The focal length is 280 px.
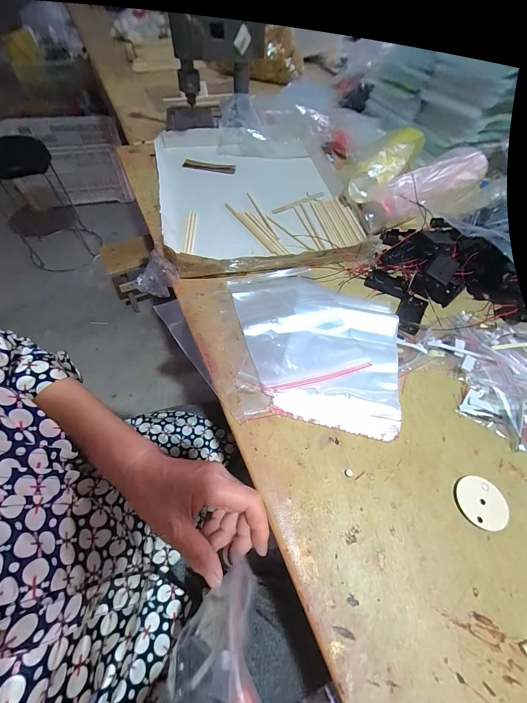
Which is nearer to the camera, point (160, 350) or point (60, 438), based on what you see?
point (60, 438)

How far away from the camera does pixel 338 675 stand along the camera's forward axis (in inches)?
7.66

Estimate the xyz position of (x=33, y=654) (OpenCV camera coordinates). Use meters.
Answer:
(-0.156, 0.206, 0.188)

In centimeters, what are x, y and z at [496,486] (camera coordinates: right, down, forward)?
(22.3, 12.9, 26.3)

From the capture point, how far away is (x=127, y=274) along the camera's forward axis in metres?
1.101

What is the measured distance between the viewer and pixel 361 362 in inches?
12.79

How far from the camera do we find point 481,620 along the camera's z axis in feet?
0.698

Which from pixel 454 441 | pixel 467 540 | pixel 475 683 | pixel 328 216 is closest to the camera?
pixel 475 683

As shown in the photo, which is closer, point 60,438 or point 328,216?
point 60,438

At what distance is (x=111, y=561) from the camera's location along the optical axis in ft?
0.910

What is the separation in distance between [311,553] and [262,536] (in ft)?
0.141

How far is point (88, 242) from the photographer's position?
1.343 m

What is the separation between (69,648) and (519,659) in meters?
0.337

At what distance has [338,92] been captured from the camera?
0.749m

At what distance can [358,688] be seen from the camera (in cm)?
19.1

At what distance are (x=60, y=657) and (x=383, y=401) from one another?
343mm

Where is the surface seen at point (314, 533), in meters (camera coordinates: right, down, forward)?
(0.044, 0.158, 0.240)

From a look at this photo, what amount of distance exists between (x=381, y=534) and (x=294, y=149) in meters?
0.679

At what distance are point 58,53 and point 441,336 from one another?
1829 mm

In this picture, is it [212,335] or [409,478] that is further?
[212,335]

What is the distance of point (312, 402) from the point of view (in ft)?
0.984

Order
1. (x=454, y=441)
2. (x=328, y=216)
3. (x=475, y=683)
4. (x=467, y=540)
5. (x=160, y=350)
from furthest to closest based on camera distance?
(x=160, y=350), (x=328, y=216), (x=454, y=441), (x=467, y=540), (x=475, y=683)

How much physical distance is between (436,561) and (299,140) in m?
0.701
